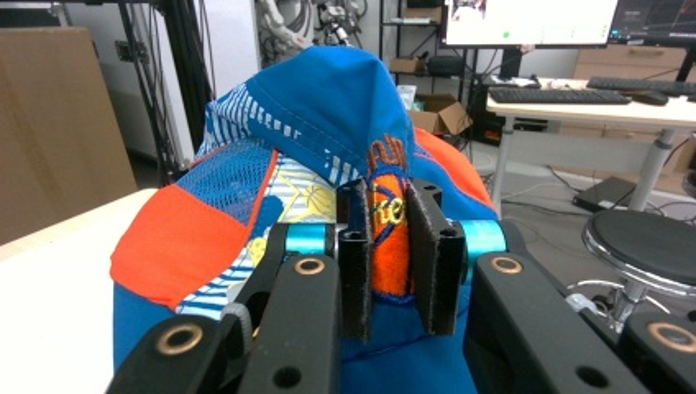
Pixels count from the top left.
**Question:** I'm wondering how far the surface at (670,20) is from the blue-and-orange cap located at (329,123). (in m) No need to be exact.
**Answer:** About 1.7 metres.

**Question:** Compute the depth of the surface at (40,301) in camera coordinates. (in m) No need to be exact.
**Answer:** About 0.4 metres.

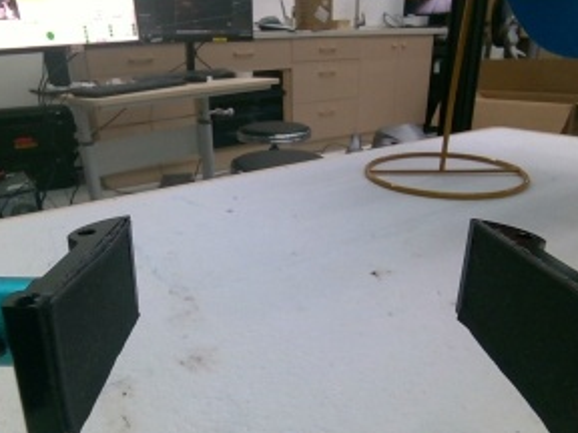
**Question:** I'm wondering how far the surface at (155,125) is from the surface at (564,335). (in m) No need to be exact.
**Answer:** About 2.6 metres.

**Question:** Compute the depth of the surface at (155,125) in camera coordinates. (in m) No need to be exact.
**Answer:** About 2.5 metres.

